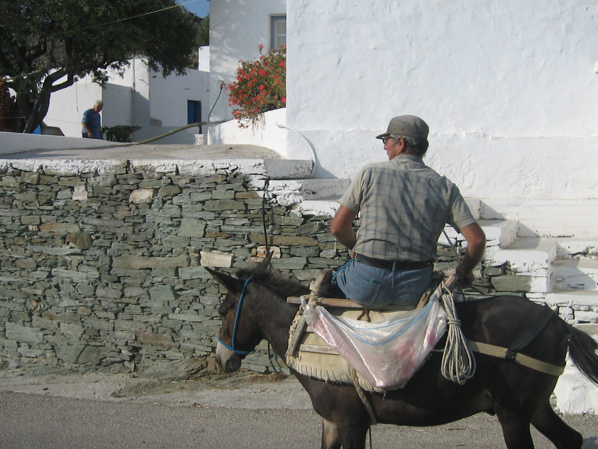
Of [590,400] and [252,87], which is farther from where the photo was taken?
[252,87]

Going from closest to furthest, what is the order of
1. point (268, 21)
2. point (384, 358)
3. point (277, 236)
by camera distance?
point (384, 358) → point (277, 236) → point (268, 21)

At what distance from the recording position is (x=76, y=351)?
7888 mm

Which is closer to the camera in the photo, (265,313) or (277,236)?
(265,313)

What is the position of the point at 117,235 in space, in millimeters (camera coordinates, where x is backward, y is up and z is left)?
(-7686, -131, 2017)

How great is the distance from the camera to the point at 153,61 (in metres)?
16.7

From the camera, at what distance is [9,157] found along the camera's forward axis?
27.9 feet

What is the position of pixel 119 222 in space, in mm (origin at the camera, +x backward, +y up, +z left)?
(-7667, 22, 1987)

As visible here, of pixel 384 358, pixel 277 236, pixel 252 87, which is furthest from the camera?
pixel 252 87

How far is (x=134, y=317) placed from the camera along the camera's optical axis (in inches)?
302

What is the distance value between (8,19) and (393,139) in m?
12.6

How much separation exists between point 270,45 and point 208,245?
998cm

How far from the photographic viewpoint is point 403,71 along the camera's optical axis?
829cm

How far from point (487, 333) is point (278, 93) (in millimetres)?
7083

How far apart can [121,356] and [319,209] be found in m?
2.87

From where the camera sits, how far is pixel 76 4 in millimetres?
13899

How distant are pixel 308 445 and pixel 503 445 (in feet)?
4.72

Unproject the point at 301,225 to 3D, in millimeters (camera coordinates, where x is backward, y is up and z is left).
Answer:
(-7049, -8, -21)

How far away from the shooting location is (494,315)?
358 cm

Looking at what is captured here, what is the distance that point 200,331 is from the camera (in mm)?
7416

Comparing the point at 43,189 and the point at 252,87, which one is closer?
the point at 43,189

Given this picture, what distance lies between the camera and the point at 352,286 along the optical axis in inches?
144

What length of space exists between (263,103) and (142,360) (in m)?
4.25
